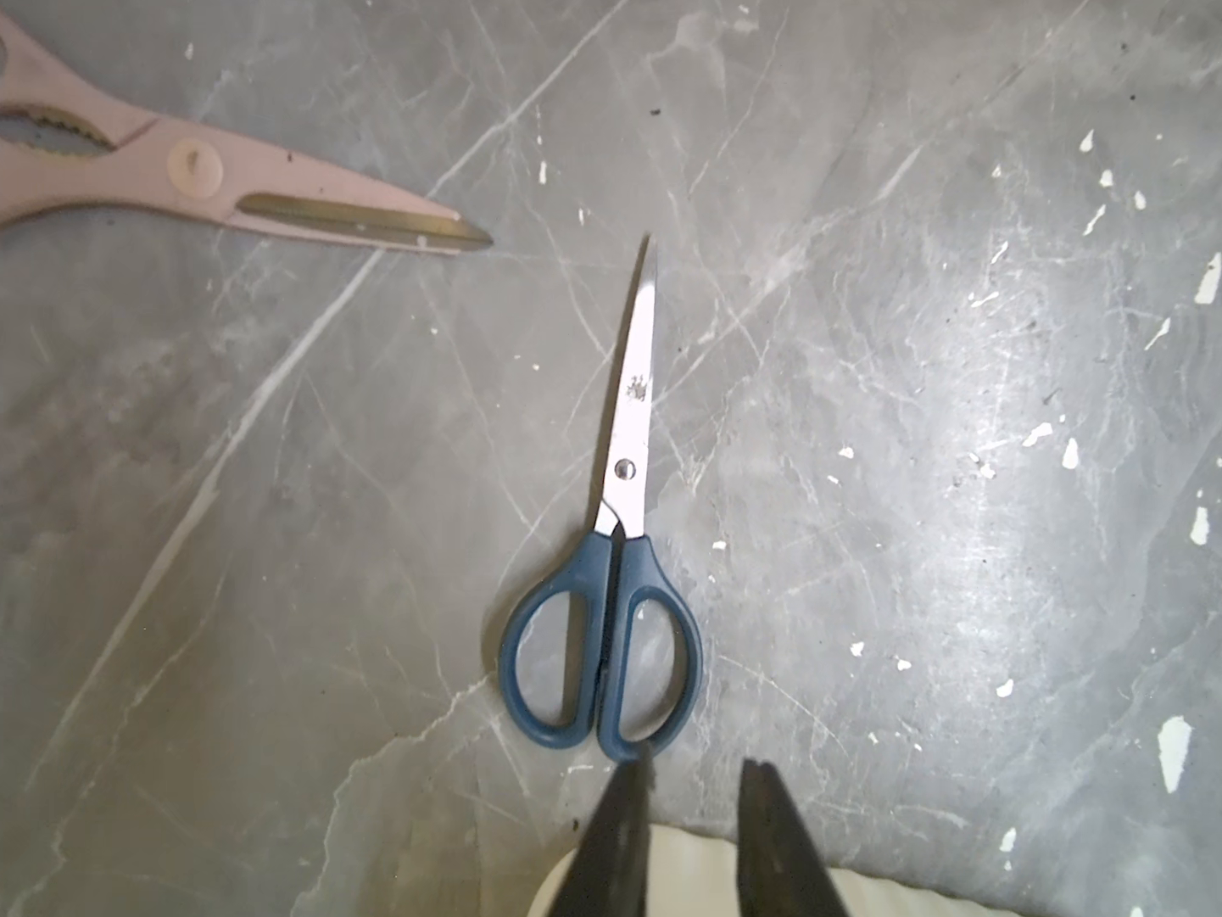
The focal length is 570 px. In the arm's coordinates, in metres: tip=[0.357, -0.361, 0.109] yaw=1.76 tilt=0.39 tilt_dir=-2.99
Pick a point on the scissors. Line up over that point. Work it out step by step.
Scissors: at (611, 574)
Where the gripper would land: (681, 605)
Offset right in the image ≈ -0.025 m
Offset up in the image ≈ 0.010 m
Image right, in the arm's axes = (cos(yaw), sin(yaw)) = (cos(1.76), sin(1.76)) = (-0.188, 0.982)
Image up, in the arm's axes = (-sin(yaw), cos(yaw)) = (-0.982, -0.188)
Move = offset right × image right + offset up × image up = -0.025 × (-0.188, 0.982) + 0.010 × (-0.982, -0.188) = (-0.005, -0.026) m
New position = tip + move = (0.357, -0.361) + (-0.005, -0.026) = (0.352, -0.387) m
Length of the move = √((-0.005)² + (-0.026)²) = 0.026 m
Lined up before moving (within 0.02 m)? 0.026 ≥ 0.02, so no
